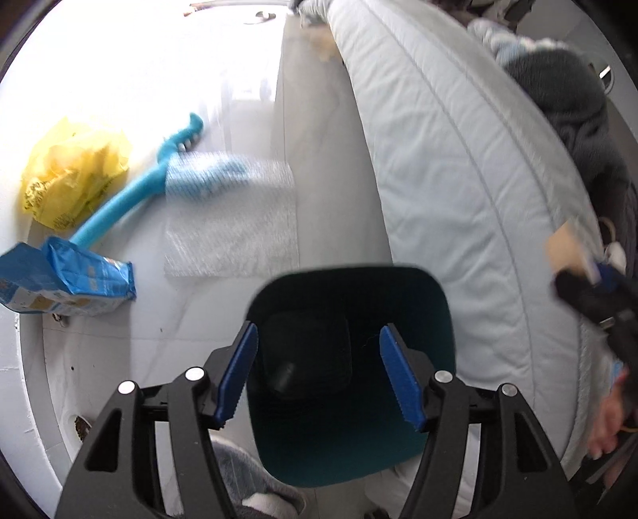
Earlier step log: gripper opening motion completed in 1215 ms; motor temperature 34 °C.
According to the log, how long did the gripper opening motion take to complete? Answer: 1215 ms
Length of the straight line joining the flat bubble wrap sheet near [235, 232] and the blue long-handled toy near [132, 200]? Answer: 0.263m
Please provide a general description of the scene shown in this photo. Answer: The photo looks down on a pale tiled floor, where a dark bin stands between the gripper's two jaws and beside a large, pale, quilted padded surface. A yellow plastic bag, a blue packet, a long blue object and a sheet of bubble wrap lie on the floor to the left. Part of a second black device and a person's hand are visible at the right edge.
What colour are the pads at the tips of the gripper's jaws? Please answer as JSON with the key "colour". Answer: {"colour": "blue"}
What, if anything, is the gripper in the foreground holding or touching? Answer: The gripper's jaws are open and do not appear to be holding anything.
